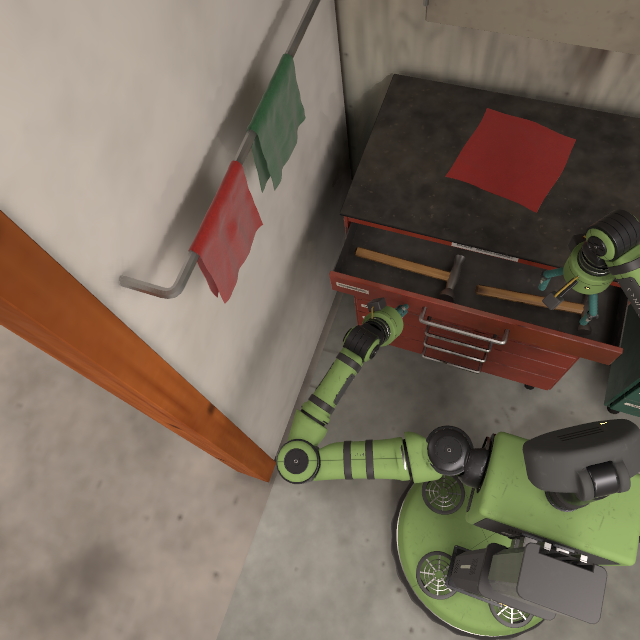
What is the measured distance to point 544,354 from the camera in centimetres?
179.5

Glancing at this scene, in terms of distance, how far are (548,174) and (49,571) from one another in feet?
7.04

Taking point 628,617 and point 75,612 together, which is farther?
point 75,612

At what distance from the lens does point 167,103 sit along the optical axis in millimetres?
914

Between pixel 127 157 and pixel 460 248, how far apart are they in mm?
936

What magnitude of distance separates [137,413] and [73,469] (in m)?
0.32

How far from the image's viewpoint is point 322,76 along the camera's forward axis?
1565mm

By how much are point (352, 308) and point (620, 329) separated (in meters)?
1.23

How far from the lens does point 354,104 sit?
5.949ft

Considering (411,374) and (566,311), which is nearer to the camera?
(566,311)

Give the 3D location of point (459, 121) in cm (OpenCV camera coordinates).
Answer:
(36.4, -51.8, 152.9)

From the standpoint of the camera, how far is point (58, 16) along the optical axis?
26.10 inches

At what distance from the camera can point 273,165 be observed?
1103 mm

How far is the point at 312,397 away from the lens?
4.015 ft

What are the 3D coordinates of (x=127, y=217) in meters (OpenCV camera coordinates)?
(-0.294, -0.157, 0.896)

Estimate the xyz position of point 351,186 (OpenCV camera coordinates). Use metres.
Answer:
(0.080, -0.339, 1.488)

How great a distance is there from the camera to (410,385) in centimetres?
228.5

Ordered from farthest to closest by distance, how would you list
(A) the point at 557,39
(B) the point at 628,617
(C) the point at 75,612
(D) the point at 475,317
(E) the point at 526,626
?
(C) the point at 75,612
(B) the point at 628,617
(E) the point at 526,626
(D) the point at 475,317
(A) the point at 557,39

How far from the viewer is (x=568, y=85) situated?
4.868 ft

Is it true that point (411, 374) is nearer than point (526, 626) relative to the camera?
No

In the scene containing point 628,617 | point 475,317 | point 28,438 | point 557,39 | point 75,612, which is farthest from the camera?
point 28,438

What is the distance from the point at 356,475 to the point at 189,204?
61.8 centimetres

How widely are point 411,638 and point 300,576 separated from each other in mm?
420
